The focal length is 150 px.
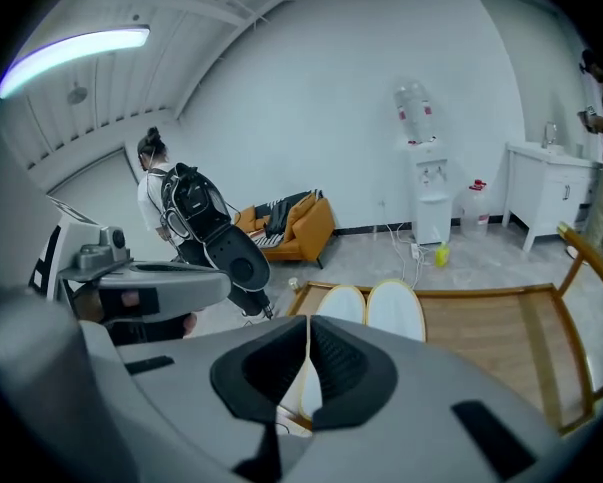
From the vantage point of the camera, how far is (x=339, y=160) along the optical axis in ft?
4.392

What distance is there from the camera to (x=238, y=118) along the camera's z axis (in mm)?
1470

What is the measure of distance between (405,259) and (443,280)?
35.9 cm

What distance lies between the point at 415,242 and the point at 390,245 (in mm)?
241

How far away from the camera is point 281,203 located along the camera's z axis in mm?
1810

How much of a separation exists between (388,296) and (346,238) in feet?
4.990

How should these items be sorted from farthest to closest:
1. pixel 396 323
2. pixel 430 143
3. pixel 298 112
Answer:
1. pixel 298 112
2. pixel 430 143
3. pixel 396 323

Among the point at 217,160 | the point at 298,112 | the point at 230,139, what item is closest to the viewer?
the point at 298,112

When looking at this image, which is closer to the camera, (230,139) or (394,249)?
(394,249)

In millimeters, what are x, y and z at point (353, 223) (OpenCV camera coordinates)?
(602, -211, 1677)

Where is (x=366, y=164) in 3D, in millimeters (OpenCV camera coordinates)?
(597, -719, 1240)

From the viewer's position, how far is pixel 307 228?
130.1 centimetres

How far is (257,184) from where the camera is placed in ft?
6.372

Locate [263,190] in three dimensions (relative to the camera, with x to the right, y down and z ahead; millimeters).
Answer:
(-517, -691, 1959)

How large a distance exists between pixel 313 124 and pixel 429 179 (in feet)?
3.682

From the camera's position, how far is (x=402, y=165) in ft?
3.569

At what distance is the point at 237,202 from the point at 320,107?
5.876 ft

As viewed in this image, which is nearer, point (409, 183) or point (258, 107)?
point (409, 183)

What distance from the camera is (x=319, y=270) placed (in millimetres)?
1460

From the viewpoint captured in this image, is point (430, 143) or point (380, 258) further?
point (380, 258)

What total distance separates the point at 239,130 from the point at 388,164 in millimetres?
1747

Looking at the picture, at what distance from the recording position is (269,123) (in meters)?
1.384

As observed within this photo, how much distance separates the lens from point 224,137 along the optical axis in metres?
1.702
